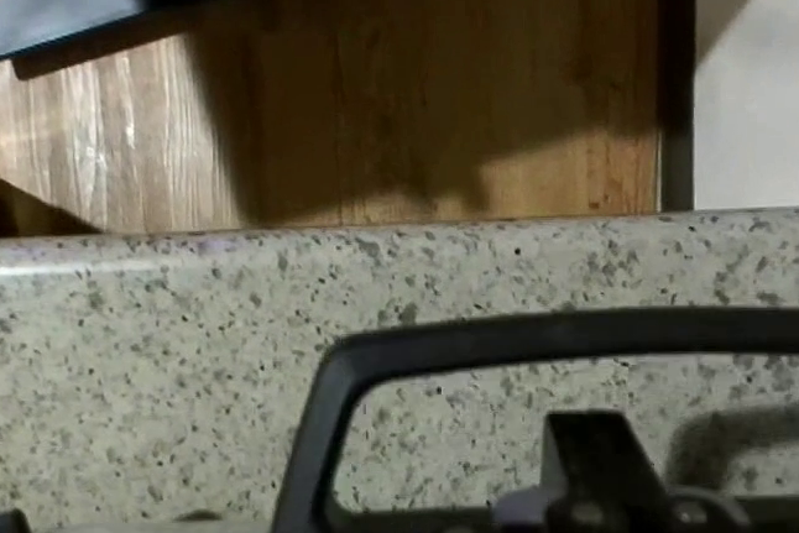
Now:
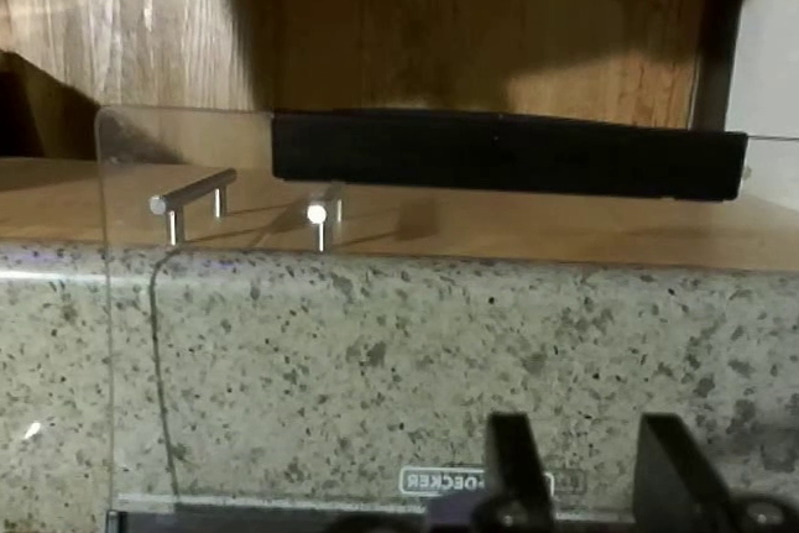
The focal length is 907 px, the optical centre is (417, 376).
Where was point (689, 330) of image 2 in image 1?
[714, 266]
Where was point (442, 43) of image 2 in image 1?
[413, 137]
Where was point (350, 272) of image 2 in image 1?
[375, 236]
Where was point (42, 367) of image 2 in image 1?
[69, 361]
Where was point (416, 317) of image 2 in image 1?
[444, 274]
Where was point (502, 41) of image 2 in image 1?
[471, 130]
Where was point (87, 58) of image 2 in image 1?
[72, 179]
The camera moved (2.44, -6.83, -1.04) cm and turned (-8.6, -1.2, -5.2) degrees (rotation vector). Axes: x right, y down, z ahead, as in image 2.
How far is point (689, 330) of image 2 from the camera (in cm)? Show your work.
Match in image 1: (714, 266)
Lens distortion: small
With the camera's turn undone = (714, 266) rotated by (8.6, 1.2, 5.2) degrees = (759, 153)
Disparity in y = 153 - 330 = -177 px
Pixels from centre = 153 - 376 = -223 px
Depth = (focal length * move down - pixels from centre * move ahead) / disparity = (907 * (-6.83) - (-223) * (-1.04)) / (-177) = (-6194.81 - 231.92) / (-177) = -6426.73 / (-177) = 36.3 cm
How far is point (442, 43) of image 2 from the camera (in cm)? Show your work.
Match in image 1: (413, 137)
Lens distortion: small
With the camera's turn undone = (413, 137) rotated by (8.6, 1.2, 5.2) degrees = (462, -14)
Disparity in y = -14 - 43 = -57 px
Pixels from centre = -14 - 376 = -390 px
Depth = (focal length * move down - pixels from centre * move ahead) / disparity = (907 * (-6.83) - (-390) * (-1.04)) / (-57) = (-6194.81 - 405.6) / (-57) = -6600.41 / (-57) = 115.8 cm
